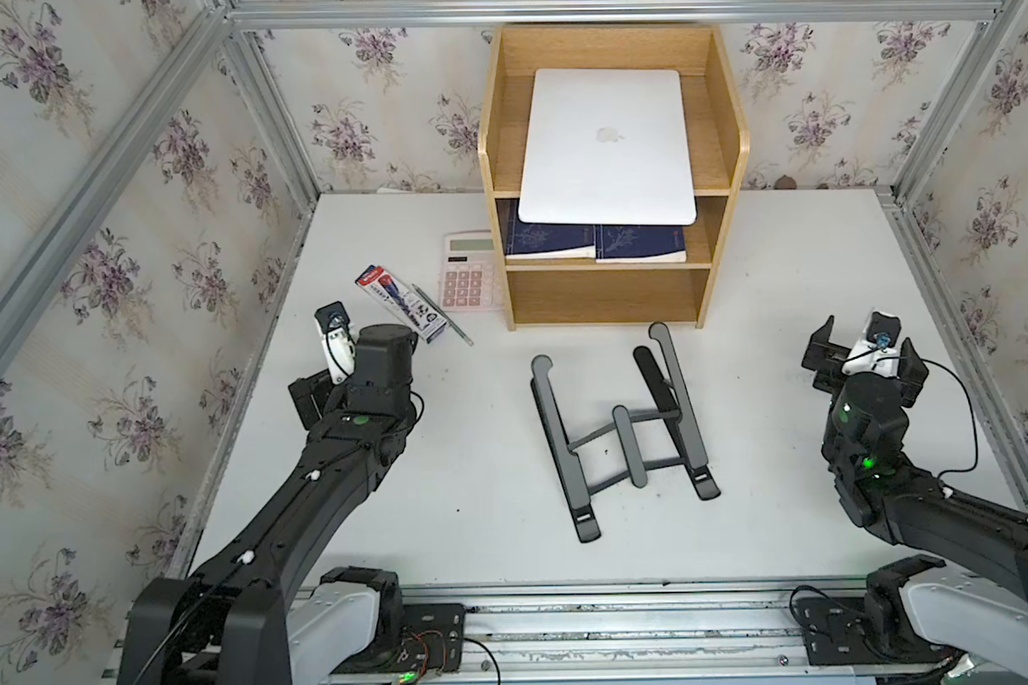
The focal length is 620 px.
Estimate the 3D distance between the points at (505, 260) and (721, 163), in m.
0.33
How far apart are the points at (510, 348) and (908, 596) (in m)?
0.62
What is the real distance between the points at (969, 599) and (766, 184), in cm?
83.1
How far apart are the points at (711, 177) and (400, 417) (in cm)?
47.0
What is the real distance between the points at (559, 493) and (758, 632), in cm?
29.6
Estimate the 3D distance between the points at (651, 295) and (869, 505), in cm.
48.3
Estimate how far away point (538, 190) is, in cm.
76.7
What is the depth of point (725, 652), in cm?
73.9
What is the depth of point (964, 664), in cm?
72.6
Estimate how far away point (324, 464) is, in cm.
56.0
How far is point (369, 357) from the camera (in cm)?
65.9
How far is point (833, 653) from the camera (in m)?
0.73
